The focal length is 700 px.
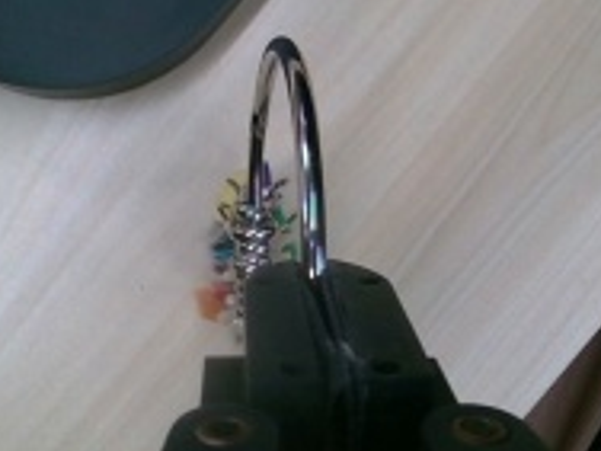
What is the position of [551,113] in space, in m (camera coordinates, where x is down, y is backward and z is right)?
(-0.045, -0.296, 0.102)

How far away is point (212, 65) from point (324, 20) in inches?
1.89

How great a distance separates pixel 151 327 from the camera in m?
0.28

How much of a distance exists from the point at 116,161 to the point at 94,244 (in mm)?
35

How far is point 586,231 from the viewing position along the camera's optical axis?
299mm

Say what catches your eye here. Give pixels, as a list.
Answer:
- metal key ring (289, 132)

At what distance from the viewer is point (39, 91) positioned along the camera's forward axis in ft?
0.81

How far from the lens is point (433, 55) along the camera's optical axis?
0.29m

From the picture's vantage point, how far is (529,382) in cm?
29.8

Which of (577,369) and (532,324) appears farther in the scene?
(577,369)

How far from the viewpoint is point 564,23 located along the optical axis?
0.30m

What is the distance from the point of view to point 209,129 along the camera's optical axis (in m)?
0.28

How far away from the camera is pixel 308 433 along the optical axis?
79 mm

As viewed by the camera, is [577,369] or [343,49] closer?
[343,49]

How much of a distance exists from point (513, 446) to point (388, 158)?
8.85 inches

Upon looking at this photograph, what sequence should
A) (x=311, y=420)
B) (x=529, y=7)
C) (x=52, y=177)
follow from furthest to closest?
(x=529, y=7) → (x=52, y=177) → (x=311, y=420)

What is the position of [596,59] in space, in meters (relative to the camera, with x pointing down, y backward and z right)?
(-0.067, -0.298, 0.120)

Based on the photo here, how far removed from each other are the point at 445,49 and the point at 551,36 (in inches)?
1.72
